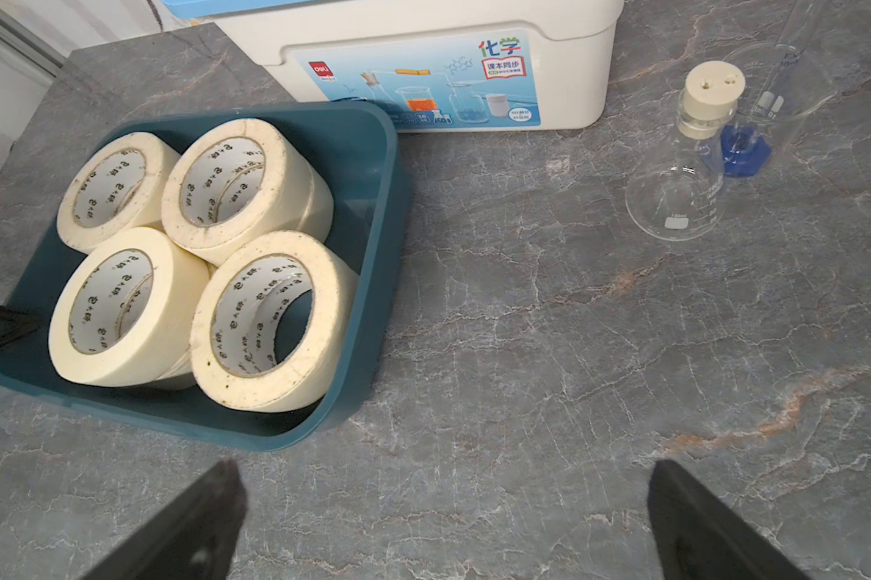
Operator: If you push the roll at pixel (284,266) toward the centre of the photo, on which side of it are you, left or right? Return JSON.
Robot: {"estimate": "left"}
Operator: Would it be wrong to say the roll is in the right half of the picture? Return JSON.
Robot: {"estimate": "yes"}
